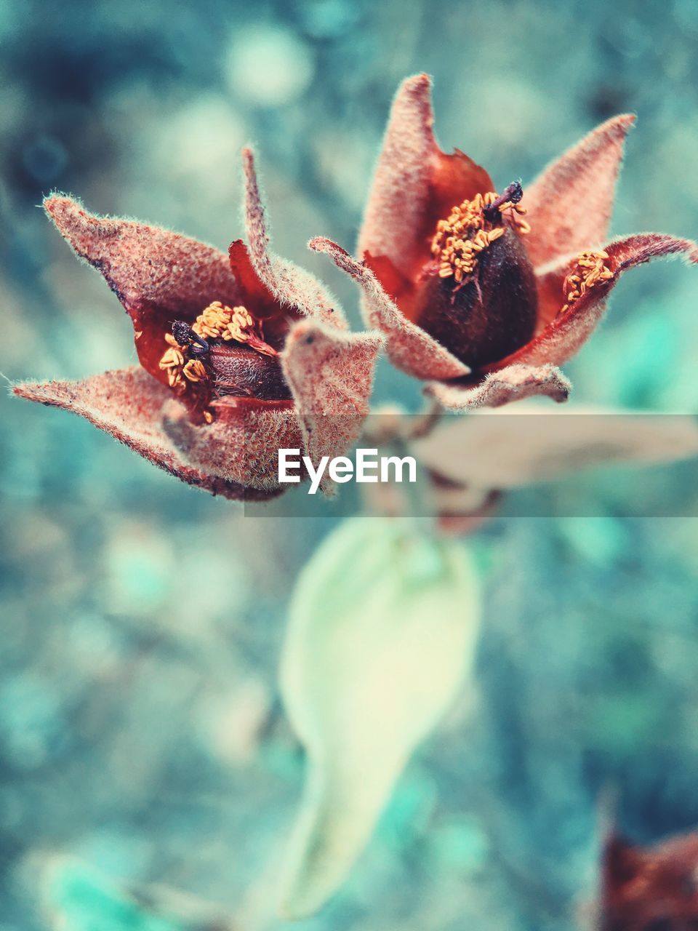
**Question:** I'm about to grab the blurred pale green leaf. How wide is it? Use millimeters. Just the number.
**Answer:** 14

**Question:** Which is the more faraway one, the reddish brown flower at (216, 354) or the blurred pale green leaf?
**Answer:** blurred pale green leaf

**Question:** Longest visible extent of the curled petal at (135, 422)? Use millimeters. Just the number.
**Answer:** 17

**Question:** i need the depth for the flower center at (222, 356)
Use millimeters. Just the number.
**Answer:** 69

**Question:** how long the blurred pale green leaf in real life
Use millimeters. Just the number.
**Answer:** 33

